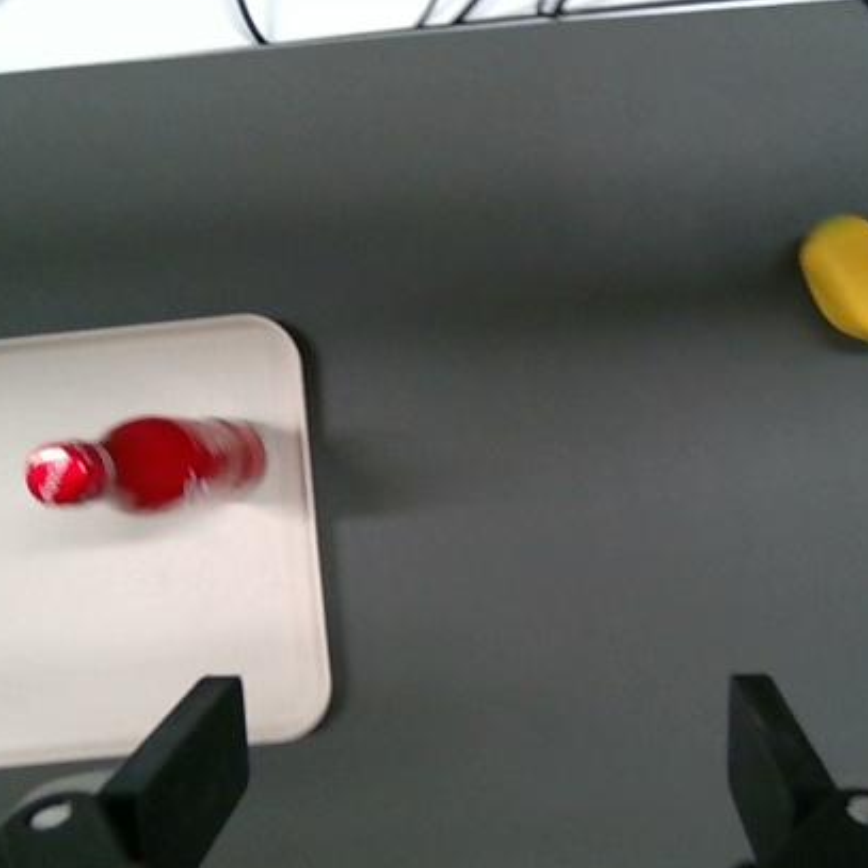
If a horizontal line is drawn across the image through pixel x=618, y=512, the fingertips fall below it.
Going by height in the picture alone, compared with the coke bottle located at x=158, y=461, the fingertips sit lower.
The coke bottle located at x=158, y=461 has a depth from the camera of 398 millimetres.
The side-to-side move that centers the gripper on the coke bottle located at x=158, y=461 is 172 millimetres left.
